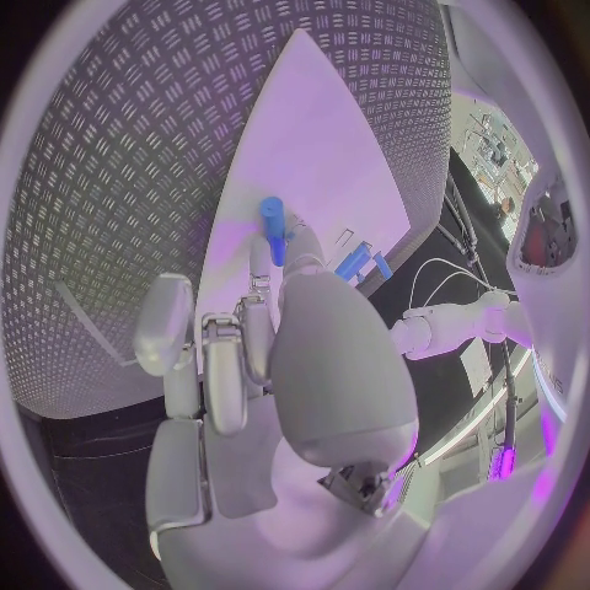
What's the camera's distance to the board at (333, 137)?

I'd estimate 85mm.

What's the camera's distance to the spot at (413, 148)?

I'd estimate 122mm.

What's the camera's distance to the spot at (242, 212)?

I'd estimate 96mm.

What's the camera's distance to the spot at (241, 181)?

I'd estimate 81mm.

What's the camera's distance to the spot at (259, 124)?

I'd estimate 63mm.

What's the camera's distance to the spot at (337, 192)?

I'd estimate 124mm.

